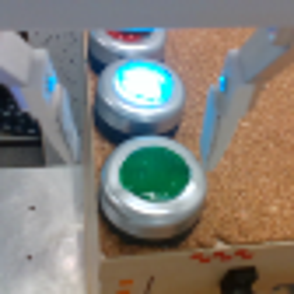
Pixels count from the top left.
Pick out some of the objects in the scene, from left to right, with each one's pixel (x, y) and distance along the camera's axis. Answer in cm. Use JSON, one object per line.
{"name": "glowing blue button", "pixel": [141, 82], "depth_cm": 27.1}
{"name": "green push button", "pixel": [152, 173], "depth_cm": 22.7}
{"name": "black knob", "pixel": [236, 281], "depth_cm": 28.8}

